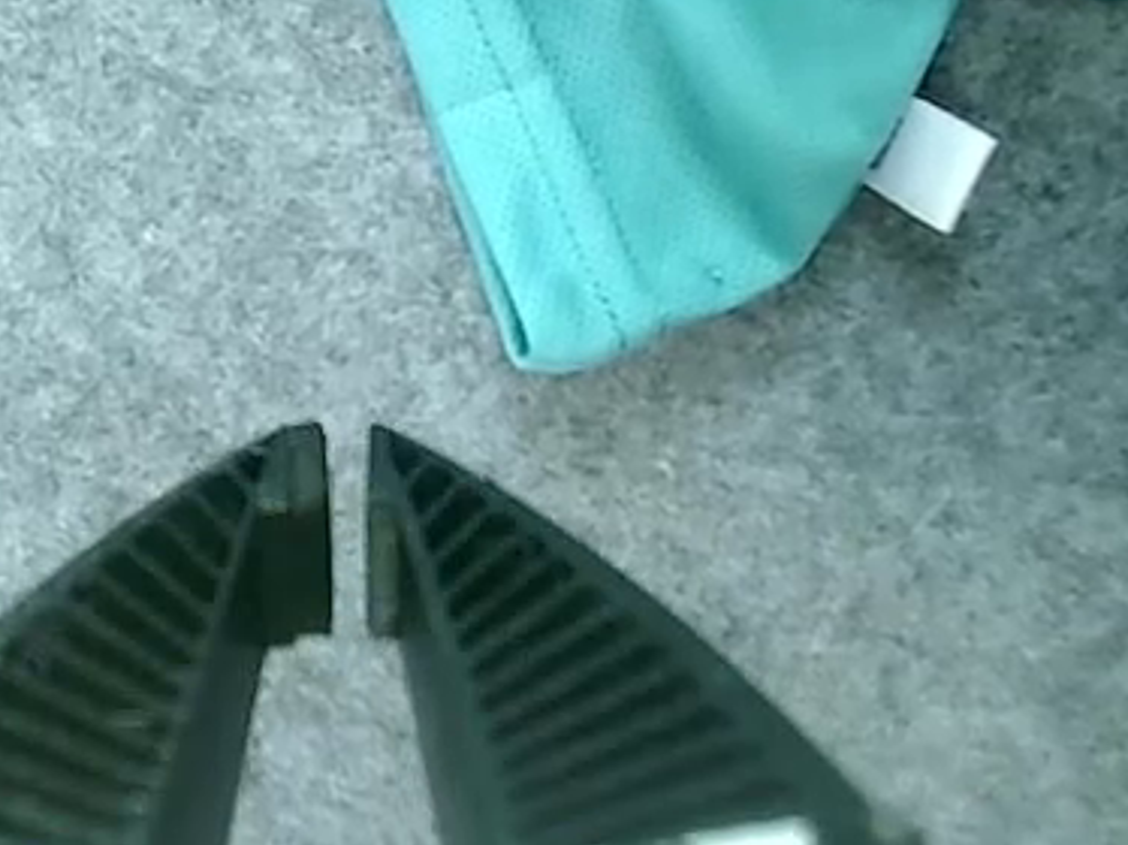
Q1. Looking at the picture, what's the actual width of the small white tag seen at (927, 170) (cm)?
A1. 1.1 cm

